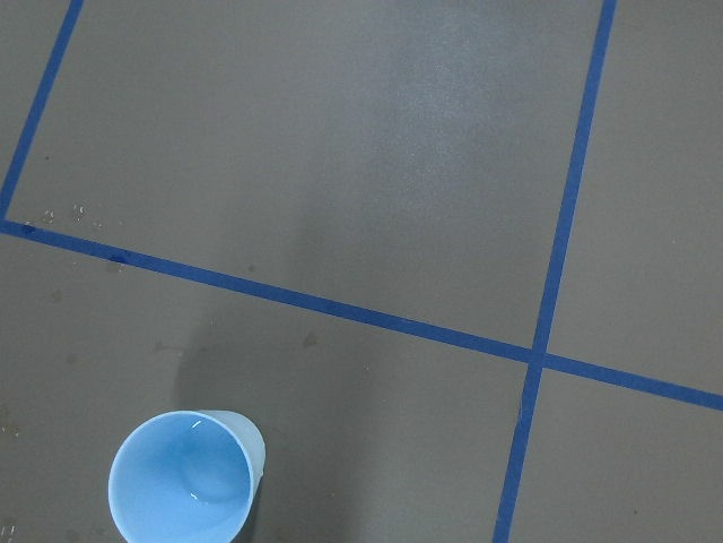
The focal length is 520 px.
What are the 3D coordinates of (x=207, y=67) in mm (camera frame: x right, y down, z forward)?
(-115, -151, 389)

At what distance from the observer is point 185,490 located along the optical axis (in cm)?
33.7

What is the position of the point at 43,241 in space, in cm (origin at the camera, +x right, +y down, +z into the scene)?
(-22.9, -2.0, 37.4)

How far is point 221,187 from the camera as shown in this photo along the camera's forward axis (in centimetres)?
37.7

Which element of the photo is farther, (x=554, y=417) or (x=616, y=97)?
(x=616, y=97)

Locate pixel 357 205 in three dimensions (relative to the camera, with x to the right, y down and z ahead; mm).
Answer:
(-3, -46, 374)

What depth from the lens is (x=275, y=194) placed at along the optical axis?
1.233ft

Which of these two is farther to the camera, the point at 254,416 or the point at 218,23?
the point at 218,23

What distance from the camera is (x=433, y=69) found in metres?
0.386

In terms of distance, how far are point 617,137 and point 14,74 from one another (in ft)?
1.478

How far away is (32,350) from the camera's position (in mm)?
364

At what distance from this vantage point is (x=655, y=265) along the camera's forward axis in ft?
1.195

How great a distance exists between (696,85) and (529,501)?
0.321 m

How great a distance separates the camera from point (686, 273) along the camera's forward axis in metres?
0.363

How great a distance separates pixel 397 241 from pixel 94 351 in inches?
8.87

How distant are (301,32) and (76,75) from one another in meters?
0.172

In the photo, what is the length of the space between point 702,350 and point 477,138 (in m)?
0.213

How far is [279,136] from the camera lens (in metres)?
0.381

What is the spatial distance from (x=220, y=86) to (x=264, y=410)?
0.778 ft

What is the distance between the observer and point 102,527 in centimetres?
34.9
